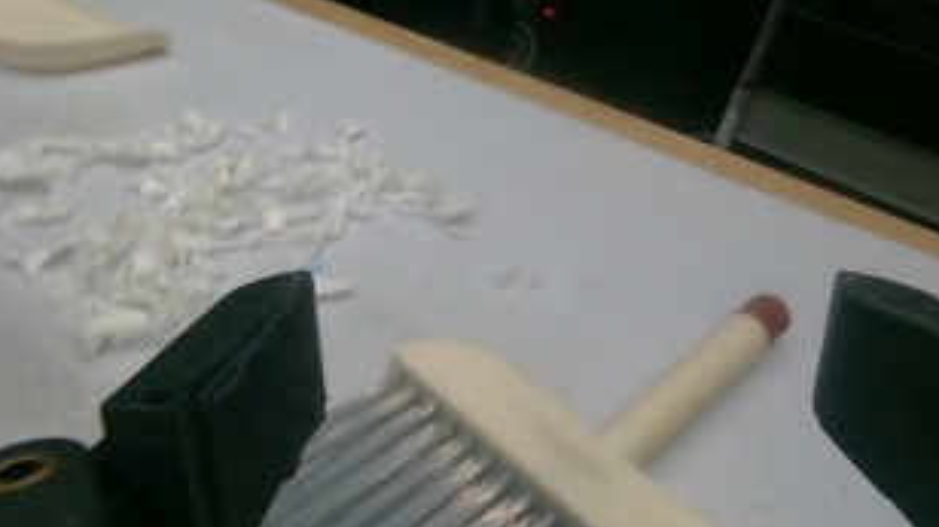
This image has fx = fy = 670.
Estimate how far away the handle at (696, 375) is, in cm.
28.0
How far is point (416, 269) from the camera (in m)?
0.324
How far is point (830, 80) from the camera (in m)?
1.548
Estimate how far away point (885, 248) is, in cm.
43.0
